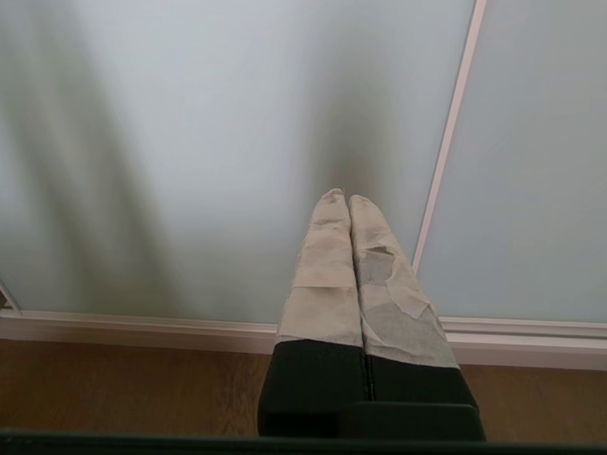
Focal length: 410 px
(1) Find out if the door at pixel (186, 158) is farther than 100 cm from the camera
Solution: No
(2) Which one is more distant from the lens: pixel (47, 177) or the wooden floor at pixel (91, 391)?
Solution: The wooden floor at pixel (91, 391)
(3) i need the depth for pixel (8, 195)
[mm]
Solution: ~682 mm
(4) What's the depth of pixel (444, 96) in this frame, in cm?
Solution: ~51.7 cm
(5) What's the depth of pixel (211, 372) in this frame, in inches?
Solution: ~33.6 in
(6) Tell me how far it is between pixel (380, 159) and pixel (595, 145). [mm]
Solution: ~285 mm
